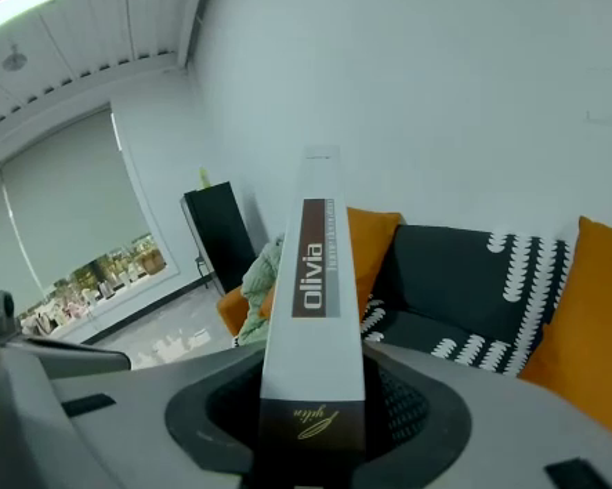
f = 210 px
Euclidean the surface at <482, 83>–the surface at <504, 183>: 0.255 m.
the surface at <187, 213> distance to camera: 1.644 m.
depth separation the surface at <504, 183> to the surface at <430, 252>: 0.203 m.
